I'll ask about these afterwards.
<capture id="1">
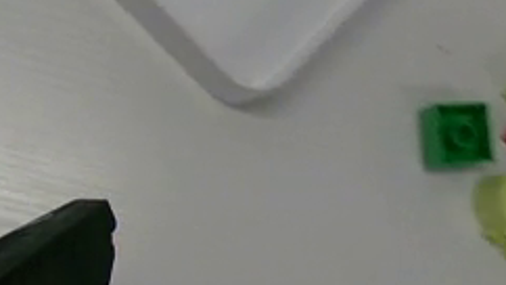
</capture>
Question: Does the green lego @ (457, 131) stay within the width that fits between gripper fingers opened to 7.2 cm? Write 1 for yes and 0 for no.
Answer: 1

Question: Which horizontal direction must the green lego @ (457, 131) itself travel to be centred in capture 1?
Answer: Left.

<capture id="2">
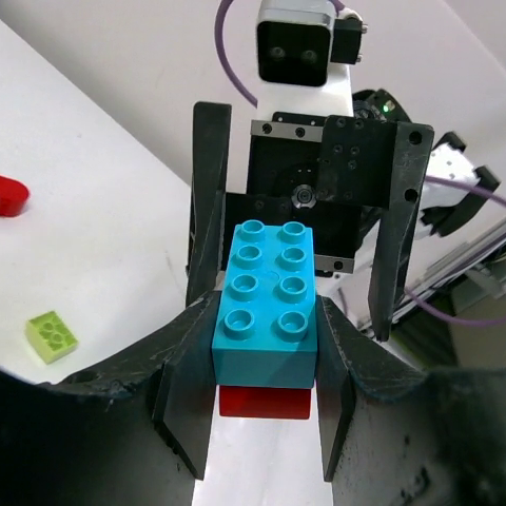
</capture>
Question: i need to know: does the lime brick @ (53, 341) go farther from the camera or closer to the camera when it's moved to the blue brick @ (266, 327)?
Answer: Closer.

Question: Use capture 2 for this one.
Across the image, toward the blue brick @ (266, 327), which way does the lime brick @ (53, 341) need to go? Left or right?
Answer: Right.

